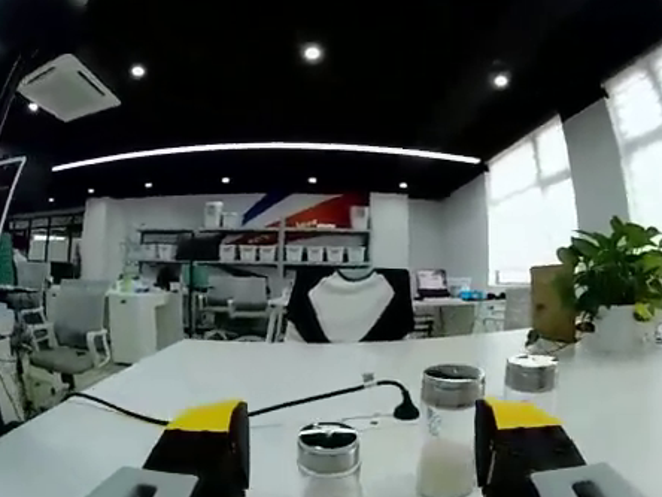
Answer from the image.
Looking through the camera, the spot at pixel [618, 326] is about 0.5 meters away.
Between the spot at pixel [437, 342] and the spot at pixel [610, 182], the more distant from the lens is the spot at pixel [610, 182].
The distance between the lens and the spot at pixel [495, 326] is 2.3 meters.
